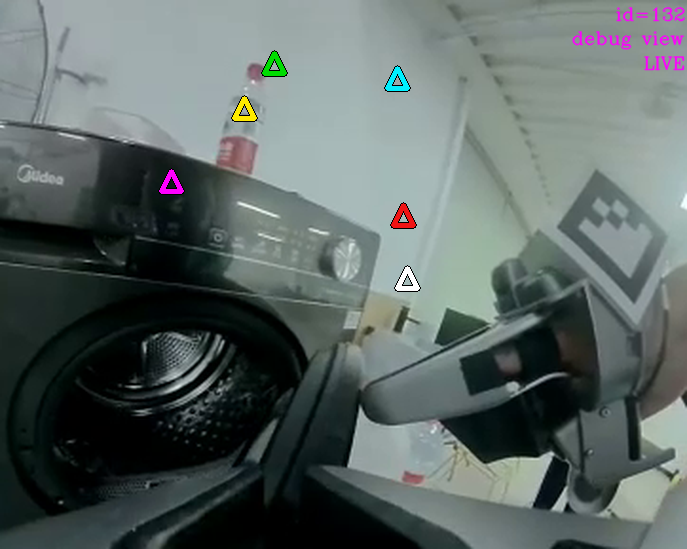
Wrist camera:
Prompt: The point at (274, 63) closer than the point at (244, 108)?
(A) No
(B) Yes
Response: A

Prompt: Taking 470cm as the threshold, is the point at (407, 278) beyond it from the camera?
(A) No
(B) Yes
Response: A

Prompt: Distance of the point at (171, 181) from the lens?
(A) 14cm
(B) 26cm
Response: B

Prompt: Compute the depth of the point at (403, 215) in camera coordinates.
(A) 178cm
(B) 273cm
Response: A

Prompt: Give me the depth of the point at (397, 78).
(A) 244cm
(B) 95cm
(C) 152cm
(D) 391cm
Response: C

